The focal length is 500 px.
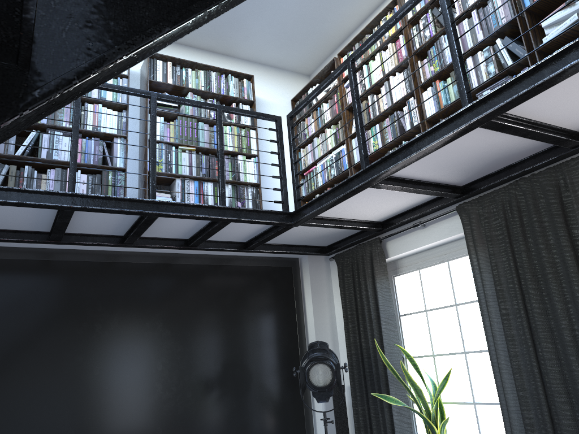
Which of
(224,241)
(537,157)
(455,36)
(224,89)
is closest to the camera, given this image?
(455,36)

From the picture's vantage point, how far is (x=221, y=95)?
4692mm

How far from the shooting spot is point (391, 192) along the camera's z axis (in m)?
3.54

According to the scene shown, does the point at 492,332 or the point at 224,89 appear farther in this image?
the point at 224,89

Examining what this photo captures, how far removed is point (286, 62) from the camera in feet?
17.8

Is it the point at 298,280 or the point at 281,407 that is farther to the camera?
the point at 298,280

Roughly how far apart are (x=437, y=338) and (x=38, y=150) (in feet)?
11.2

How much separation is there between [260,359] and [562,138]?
9.94 ft

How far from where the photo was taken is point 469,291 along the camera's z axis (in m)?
3.67

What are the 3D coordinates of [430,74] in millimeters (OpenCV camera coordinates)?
(1029, -890, 3653)

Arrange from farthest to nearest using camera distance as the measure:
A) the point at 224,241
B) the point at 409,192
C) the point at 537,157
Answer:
the point at 224,241 > the point at 409,192 > the point at 537,157

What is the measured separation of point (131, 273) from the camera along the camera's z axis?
4.15 m

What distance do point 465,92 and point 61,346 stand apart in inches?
129

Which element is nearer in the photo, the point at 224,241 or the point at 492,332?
the point at 492,332

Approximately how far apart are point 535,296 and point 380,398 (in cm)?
144

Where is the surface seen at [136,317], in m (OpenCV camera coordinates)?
(-1.24, 0.98, 4.06)

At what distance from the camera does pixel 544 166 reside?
3068 millimetres

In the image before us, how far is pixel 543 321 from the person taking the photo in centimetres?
288

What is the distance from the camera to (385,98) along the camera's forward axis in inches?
161

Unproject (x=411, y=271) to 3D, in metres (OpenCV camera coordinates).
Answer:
(1.02, 0.62, 4.19)

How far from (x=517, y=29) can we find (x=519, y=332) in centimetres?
188

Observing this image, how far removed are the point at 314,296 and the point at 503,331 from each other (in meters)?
2.01

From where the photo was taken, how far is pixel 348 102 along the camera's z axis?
455 centimetres
